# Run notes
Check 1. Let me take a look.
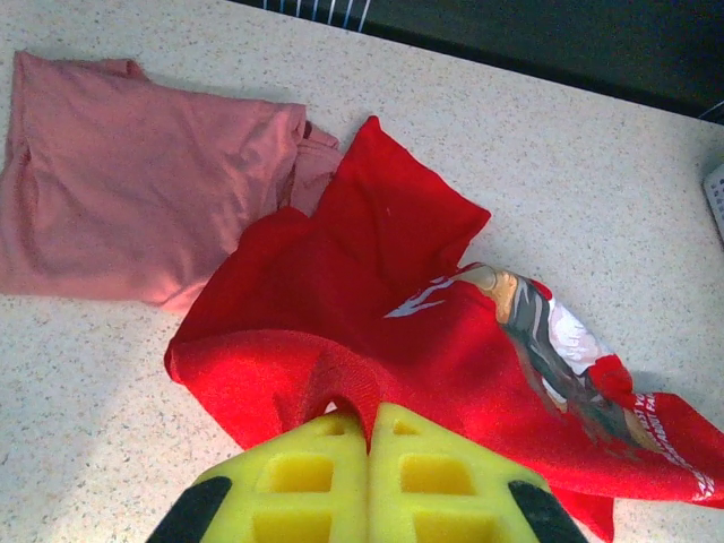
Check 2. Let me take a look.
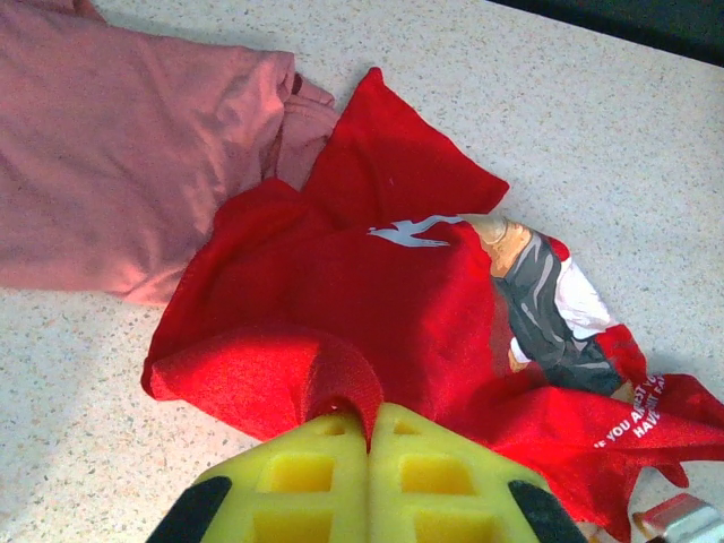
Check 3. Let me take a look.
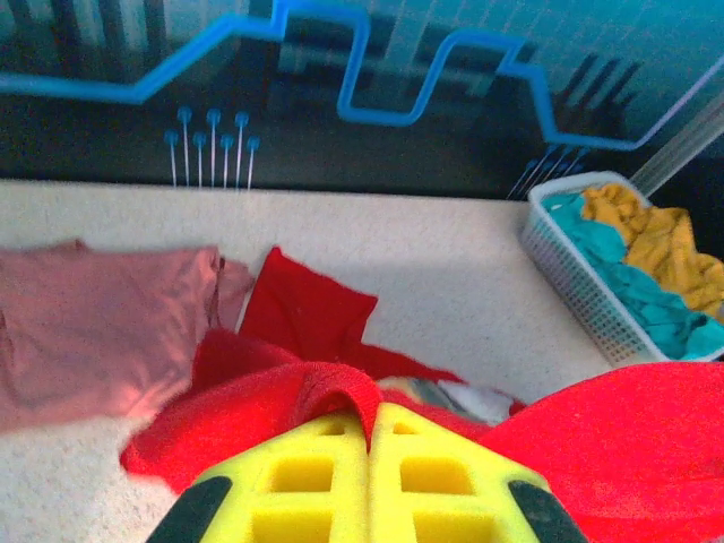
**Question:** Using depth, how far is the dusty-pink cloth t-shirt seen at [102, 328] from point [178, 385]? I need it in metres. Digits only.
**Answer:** 0.11

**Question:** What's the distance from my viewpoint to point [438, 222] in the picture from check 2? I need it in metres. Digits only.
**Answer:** 0.29

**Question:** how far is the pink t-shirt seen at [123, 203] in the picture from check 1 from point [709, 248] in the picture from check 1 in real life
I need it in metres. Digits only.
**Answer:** 0.67

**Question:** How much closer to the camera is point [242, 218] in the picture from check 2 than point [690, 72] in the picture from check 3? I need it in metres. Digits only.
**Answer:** 0.39

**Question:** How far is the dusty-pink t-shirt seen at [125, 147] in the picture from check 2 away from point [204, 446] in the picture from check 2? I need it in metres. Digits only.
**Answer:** 0.23

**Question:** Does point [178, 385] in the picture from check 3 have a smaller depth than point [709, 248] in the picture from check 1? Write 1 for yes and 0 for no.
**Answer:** 1

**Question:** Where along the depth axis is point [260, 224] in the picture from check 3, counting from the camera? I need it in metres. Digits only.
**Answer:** 0.67

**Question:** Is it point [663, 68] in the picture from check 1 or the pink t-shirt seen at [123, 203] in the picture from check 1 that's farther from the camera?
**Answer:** point [663, 68] in the picture from check 1

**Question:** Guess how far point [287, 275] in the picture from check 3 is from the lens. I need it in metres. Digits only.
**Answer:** 0.62

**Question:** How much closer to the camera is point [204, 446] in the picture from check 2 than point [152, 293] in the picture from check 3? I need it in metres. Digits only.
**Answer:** 0.20

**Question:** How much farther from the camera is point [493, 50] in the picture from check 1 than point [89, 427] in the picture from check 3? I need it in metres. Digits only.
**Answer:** 0.08

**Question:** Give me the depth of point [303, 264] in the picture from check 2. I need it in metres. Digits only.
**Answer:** 0.29

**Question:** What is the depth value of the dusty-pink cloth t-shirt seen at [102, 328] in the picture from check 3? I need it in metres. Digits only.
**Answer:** 0.48

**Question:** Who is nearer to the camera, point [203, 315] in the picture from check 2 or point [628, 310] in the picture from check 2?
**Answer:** point [203, 315] in the picture from check 2

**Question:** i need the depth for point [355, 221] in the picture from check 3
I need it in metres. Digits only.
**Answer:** 0.72

